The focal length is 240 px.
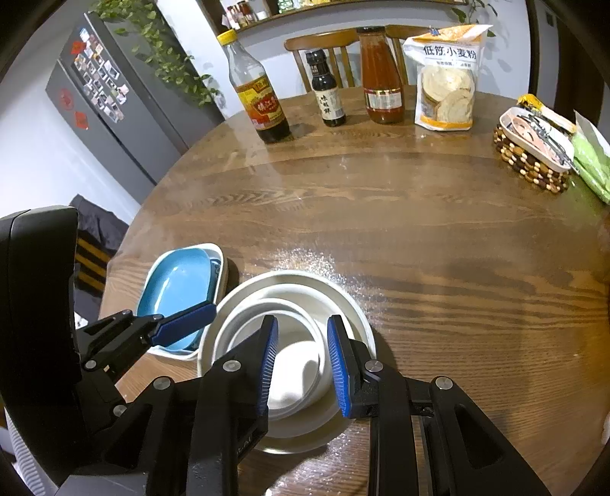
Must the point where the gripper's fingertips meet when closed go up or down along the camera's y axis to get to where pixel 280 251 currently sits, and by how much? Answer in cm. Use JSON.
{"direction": "up", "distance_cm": 4.7}

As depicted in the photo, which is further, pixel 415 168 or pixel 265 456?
pixel 415 168

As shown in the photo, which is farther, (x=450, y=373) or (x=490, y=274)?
(x=490, y=274)

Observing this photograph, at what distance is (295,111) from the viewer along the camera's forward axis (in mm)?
477

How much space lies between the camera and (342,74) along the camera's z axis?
35.91 inches

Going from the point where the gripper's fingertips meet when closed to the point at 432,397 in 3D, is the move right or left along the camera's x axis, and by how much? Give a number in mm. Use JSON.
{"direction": "right", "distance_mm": 44}

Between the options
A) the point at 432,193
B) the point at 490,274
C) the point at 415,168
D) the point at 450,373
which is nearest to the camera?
the point at 450,373

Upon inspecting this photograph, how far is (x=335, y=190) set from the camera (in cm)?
29.9

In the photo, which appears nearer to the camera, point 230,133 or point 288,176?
point 288,176

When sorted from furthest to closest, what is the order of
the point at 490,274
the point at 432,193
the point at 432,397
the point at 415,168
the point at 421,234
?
1. the point at 415,168
2. the point at 432,193
3. the point at 421,234
4. the point at 490,274
5. the point at 432,397

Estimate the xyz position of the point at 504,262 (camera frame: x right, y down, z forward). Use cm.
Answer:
(21.4, 0.2, 18.1)

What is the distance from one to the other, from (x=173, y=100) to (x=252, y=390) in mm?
1421

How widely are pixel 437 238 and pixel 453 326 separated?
9.5 cm

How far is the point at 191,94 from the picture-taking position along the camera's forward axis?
3.262 ft

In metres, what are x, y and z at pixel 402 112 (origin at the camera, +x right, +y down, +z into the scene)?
(0.175, -0.262, 0.328)

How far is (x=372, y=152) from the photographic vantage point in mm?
320

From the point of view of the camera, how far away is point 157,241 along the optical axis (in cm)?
37.8

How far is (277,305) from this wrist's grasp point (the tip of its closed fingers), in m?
0.035

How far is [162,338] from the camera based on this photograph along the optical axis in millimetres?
127

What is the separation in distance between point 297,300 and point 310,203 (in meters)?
0.159

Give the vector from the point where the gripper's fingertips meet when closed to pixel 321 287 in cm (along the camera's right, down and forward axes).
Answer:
(1.3, -1.6, 4.5)

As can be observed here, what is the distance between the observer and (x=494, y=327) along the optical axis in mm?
158

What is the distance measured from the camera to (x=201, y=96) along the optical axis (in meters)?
1.039

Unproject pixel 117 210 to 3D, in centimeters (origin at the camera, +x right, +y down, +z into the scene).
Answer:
(-151.0, -40.5, 144.0)

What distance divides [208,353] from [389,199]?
0.256m

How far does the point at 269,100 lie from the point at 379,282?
0.352m

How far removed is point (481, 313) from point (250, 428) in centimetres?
21.2
